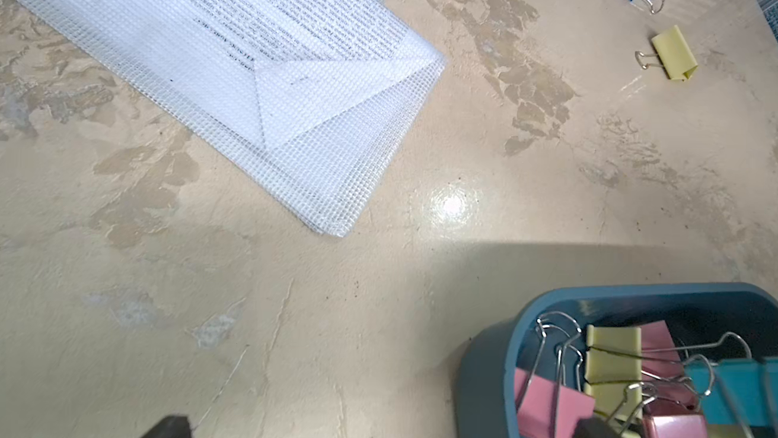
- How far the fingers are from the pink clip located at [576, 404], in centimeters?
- ~15.4 centimeters
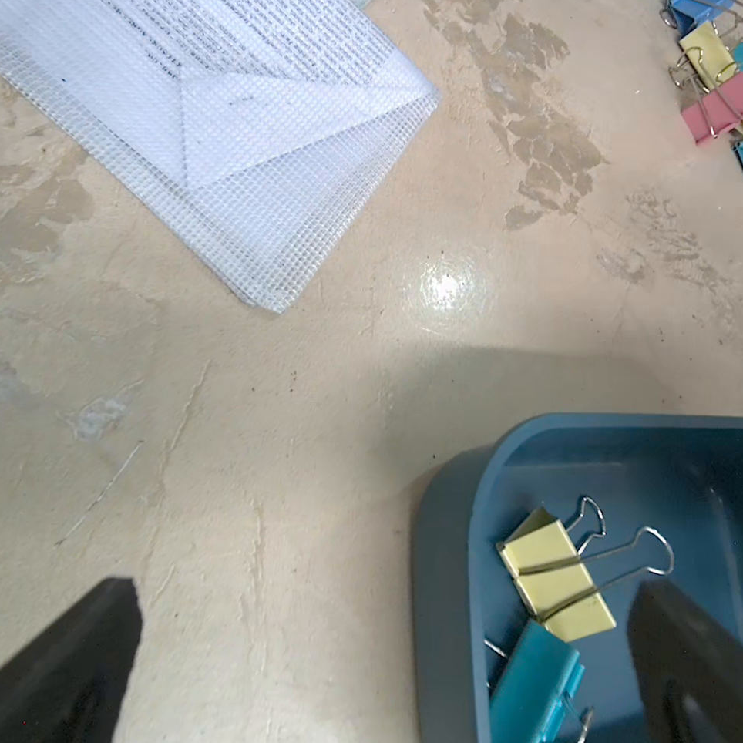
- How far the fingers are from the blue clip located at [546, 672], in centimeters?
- ~16.9 centimeters
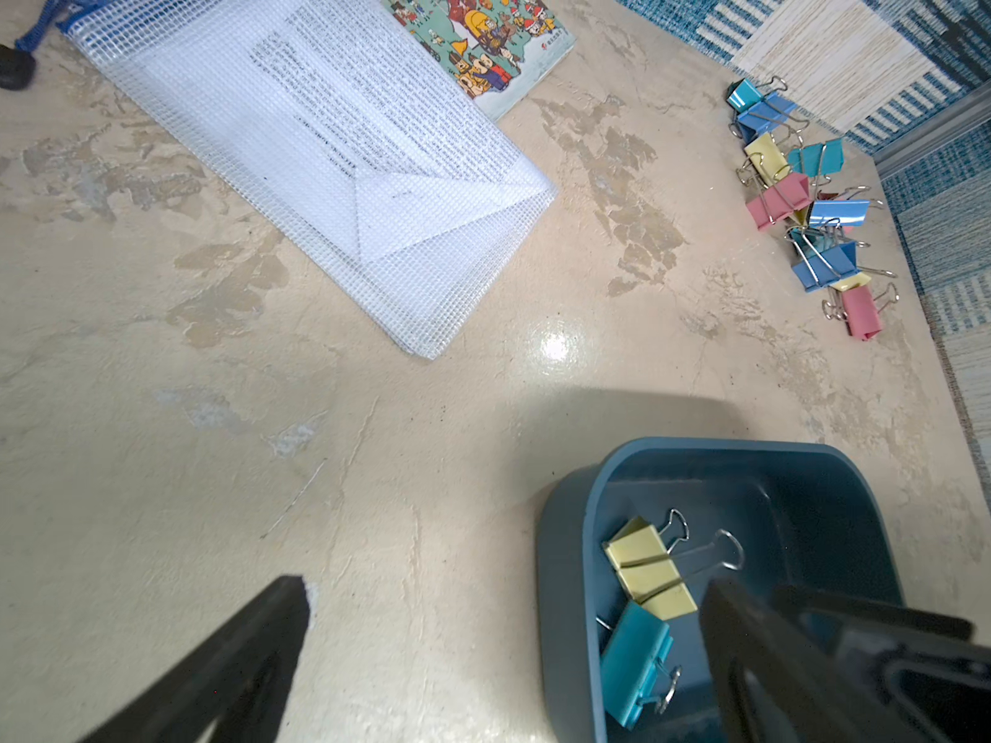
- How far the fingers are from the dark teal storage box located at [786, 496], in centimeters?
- ~30.8 centimeters
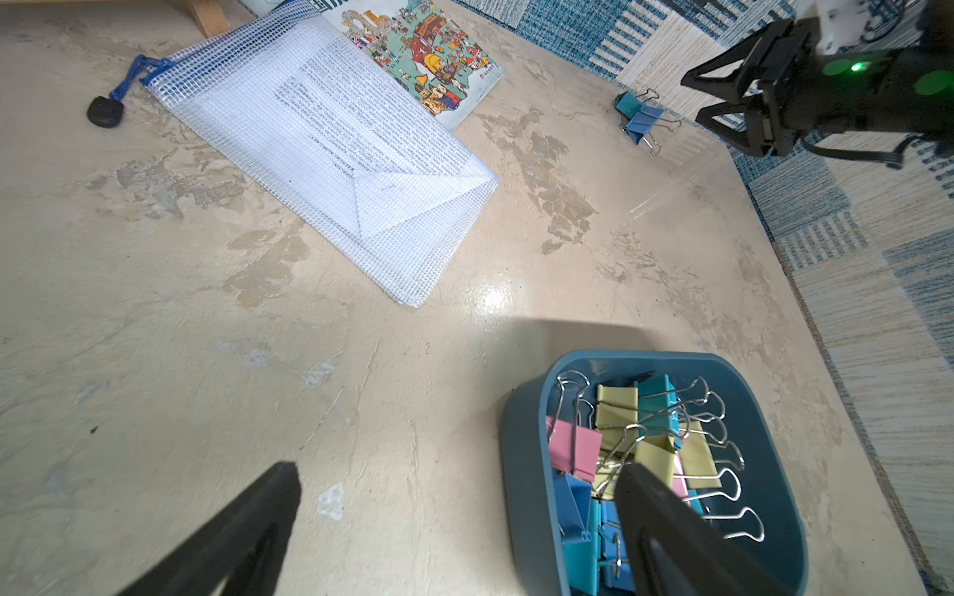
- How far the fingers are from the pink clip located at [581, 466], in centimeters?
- ~16.6 centimeters
